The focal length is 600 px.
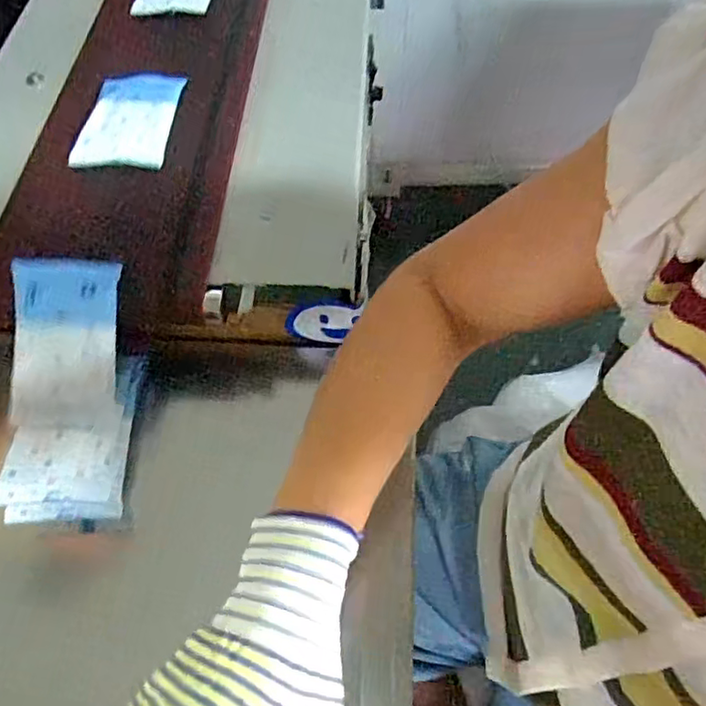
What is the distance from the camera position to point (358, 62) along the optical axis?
1323 millimetres

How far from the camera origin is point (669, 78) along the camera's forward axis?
0.761ft

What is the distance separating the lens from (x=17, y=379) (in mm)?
479

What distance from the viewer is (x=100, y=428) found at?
1.556 feet

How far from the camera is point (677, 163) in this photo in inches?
9.22

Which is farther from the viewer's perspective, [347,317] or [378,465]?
[347,317]

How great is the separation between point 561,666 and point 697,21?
40.5 centimetres

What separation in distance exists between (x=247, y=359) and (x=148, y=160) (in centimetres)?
20.8

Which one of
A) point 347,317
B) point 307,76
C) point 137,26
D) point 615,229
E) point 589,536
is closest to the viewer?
point 615,229

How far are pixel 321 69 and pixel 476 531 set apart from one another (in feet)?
3.665

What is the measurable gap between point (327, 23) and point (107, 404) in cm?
100.1

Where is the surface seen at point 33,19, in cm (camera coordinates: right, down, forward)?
(-41.6, -43.3, 78.2)

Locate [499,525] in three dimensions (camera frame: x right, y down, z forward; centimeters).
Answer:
(13.0, 15.2, 53.1)

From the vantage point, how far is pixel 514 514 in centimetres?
49.8

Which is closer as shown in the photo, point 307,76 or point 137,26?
point 137,26

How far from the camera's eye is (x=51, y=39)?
2.621 ft

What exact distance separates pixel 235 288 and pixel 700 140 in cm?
36.0

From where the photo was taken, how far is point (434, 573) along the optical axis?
0.546 m

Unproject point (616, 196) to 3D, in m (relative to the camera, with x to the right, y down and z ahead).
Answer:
(0.113, -0.067, 0.257)

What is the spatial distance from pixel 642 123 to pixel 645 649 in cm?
29.6

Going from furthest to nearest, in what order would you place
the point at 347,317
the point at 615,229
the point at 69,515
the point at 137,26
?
the point at 137,26, the point at 347,317, the point at 69,515, the point at 615,229

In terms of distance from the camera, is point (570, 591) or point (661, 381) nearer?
point (661, 381)

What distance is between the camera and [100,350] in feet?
1.577
